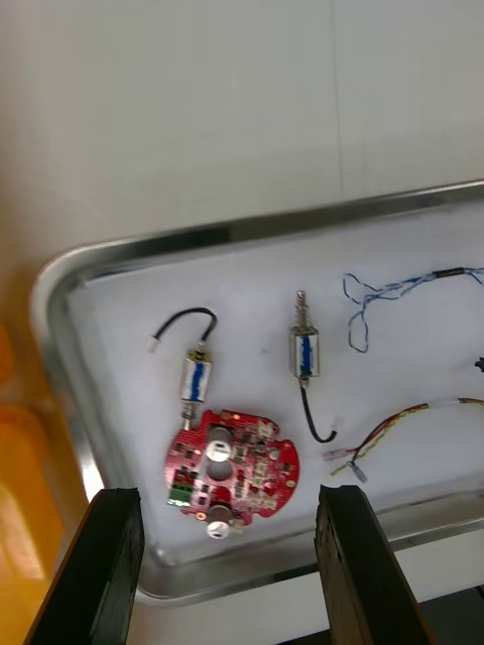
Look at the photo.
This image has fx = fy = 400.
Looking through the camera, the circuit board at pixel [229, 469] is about 26.9 centimetres away.
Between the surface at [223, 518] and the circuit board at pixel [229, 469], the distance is 3.2 centimetres.
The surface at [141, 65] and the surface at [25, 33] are 5.5 centimetres apart.
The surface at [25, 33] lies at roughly 18.8 centimetres from the camera.
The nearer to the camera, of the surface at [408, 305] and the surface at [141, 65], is the surface at [141, 65].
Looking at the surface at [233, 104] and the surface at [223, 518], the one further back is the surface at [223, 518].
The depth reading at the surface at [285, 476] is 26.8 centimetres.
